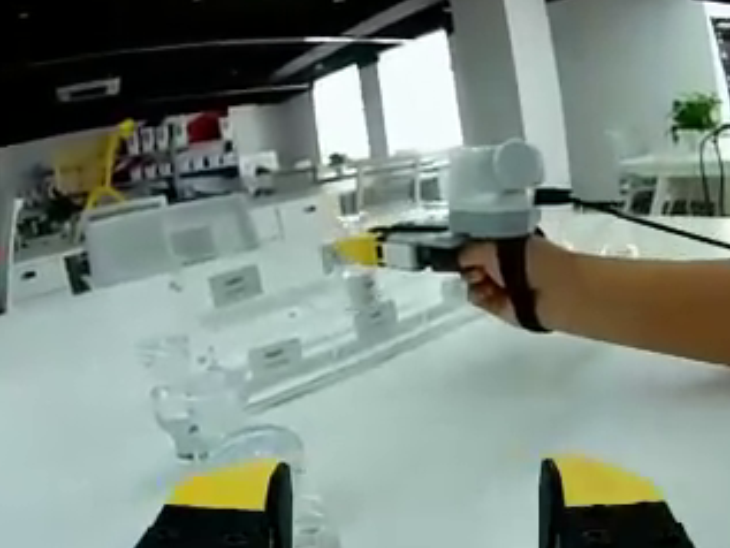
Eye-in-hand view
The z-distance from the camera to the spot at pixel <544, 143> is 4314mm.
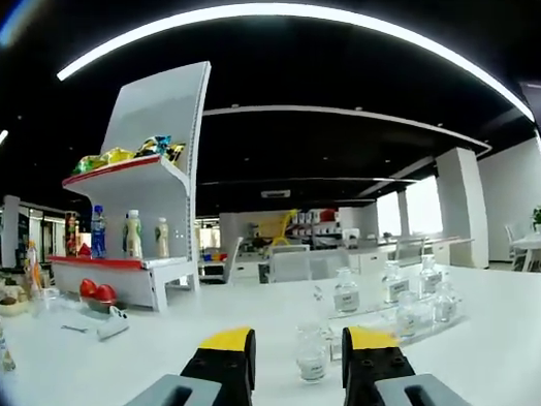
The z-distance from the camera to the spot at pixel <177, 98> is 1104mm.
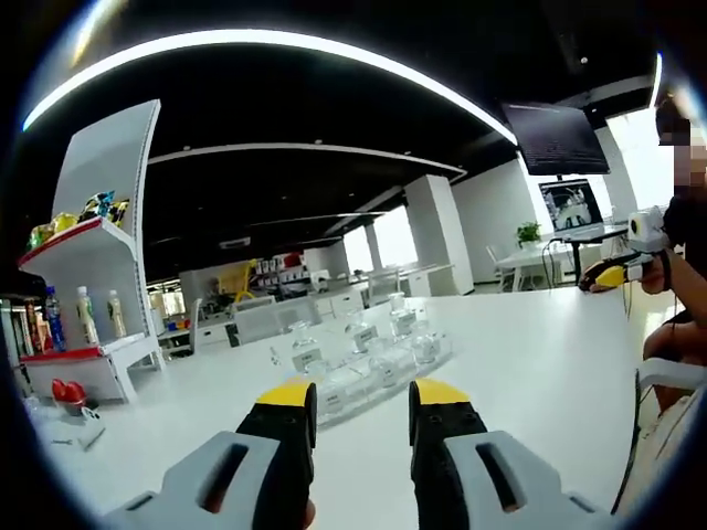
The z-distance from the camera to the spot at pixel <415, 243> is 4821mm.
